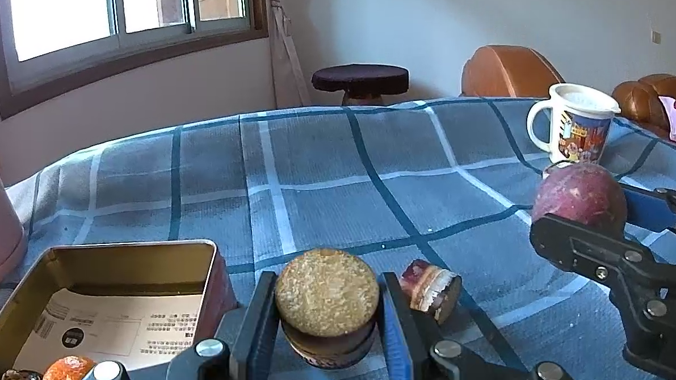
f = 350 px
The width of the round brown snack at x=326, y=293 is 3.2 centimetres.
When the stool at x=364, y=83 and the metal tin at x=165, y=267 are compared by camera distance, the farther is the stool.
The direct distance between the metal tin at x=165, y=267 and the round brown snack at x=326, y=293 works out to 15.8 centimetres.
